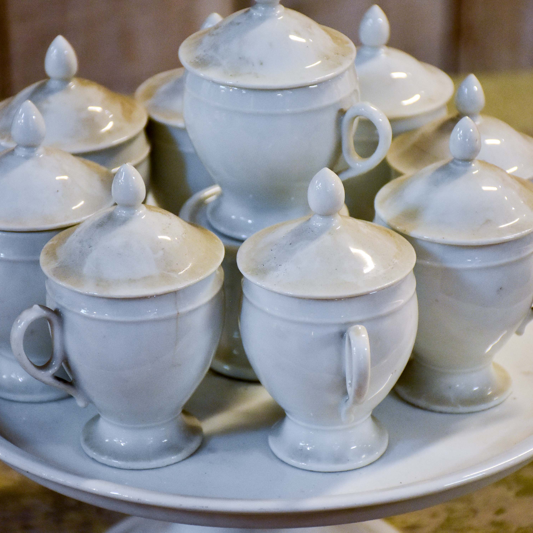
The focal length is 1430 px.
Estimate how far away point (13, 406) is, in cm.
55.0
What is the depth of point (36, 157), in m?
0.52
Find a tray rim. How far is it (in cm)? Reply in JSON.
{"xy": [278, 504], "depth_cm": 47.5}
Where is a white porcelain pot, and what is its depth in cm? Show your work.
Position in the image: (131, 325)
Edges: (126, 164), (134, 466)
Apparent span = sqrt((134 - 126)^2 + (466 - 164)^2) = 302 px
Physical span ≈ 10.3 cm
Depth = focal length * physical span / apparent span = 1430 * 10.3 / 302 = 48.8 cm
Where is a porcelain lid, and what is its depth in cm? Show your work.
Position in the image: (130, 248)
Edges: (41, 254), (221, 243)
Apparent span = sqrt((221 - 41)^2 + (254 - 243)^2) = 180 px
Physical span ≈ 6.1 cm
Depth = focal length * physical span / apparent span = 1430 * 6.1 / 180 = 48.5 cm
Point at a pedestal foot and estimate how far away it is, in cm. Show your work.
Position in the image: (142, 443)
Edges: (81, 444), (202, 438)
Apparent span = sqrt((202 - 81)^2 + (444 - 438)^2) = 121 px
Physical span ≈ 4.4 cm
Depth = focal length * physical span / apparent span = 1430 * 4.4 / 121 = 52.0 cm
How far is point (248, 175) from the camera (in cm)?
53.2
